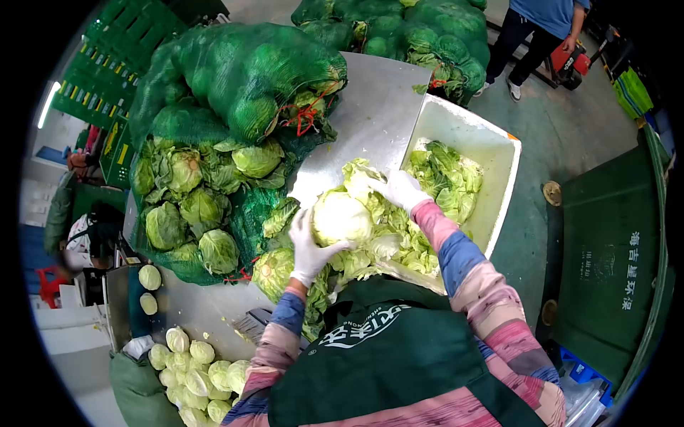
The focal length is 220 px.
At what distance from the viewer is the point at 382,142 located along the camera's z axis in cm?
60.7

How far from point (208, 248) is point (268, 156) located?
31.3cm

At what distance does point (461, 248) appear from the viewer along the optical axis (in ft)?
1.064

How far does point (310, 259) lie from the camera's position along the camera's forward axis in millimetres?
438

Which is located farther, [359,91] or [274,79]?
[359,91]

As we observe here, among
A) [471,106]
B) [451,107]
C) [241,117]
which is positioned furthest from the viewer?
[471,106]

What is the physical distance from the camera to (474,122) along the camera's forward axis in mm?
681

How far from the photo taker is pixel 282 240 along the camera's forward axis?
597 millimetres

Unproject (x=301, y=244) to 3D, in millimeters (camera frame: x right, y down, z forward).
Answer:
(-105, 59, 459)

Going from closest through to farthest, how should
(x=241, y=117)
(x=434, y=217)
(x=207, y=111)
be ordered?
(x=434, y=217) → (x=241, y=117) → (x=207, y=111)

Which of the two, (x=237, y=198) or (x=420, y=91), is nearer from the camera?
(x=420, y=91)

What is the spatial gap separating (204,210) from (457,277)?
26.38 inches

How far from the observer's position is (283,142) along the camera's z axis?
1.989 ft

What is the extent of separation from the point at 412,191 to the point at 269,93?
0.388 m

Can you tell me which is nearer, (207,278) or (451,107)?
(207,278)

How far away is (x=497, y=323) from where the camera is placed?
0.707 ft

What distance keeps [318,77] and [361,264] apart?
505 mm

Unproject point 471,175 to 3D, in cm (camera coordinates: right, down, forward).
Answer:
(56.3, -19.4, 90.0)

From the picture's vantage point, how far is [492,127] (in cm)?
64.6

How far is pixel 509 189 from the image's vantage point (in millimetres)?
622

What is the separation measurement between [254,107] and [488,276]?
0.569 meters

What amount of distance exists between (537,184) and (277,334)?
1784mm

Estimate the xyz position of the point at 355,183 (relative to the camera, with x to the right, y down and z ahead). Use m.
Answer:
(0.011, -0.077, 0.494)
